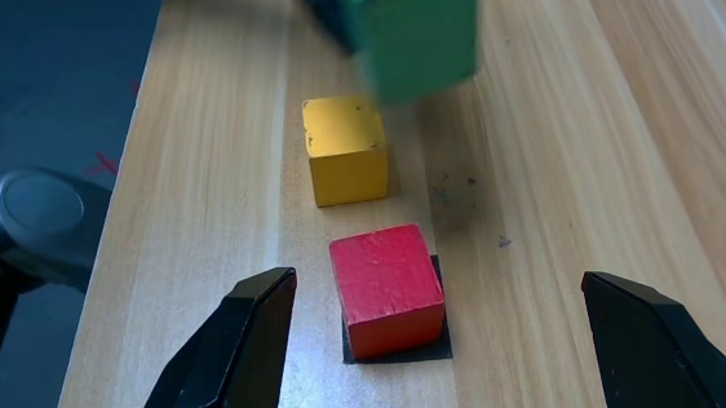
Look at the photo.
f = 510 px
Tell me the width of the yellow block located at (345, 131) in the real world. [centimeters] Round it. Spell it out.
Four centimetres.

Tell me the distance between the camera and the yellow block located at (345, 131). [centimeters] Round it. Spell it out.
Twenty-five centimetres.

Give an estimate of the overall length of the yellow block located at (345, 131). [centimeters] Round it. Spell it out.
Five centimetres.

